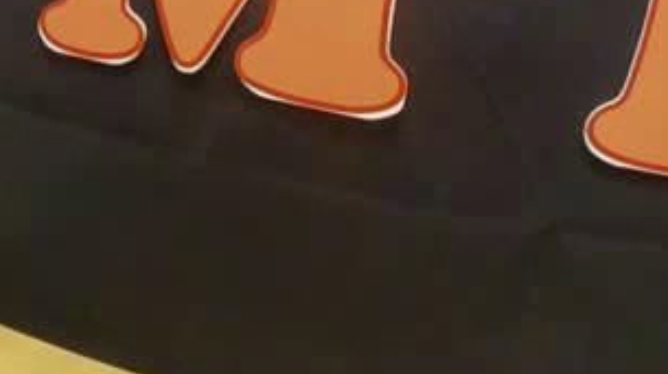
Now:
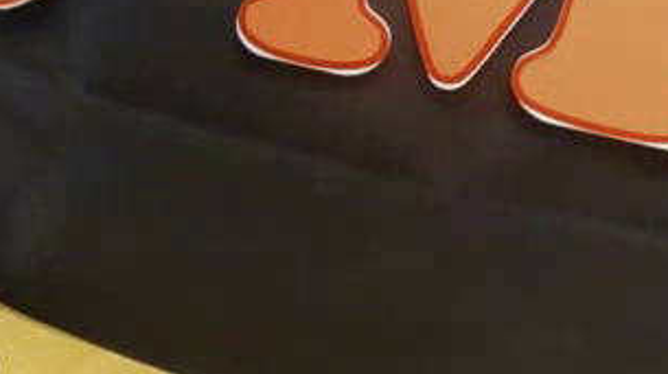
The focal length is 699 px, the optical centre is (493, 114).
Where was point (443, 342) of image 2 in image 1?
[211, 294]
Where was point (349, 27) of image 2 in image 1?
[116, 25]
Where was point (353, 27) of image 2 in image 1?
[119, 25]
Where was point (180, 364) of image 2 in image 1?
[22, 321]
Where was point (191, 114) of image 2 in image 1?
[12, 103]
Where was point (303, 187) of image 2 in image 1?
[91, 159]
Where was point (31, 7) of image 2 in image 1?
out of view
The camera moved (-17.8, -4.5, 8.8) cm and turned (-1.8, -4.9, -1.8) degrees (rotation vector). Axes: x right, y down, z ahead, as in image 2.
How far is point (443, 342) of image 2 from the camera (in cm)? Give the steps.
Match in image 1: (211, 294)
Lens distortion: too large to triangulate
Estimated depth ≈ 53.9 cm
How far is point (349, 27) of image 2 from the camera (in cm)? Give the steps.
Match in image 1: (116, 25)
Lens distortion: too large to triangulate
Estimated depth ≈ 47.7 cm
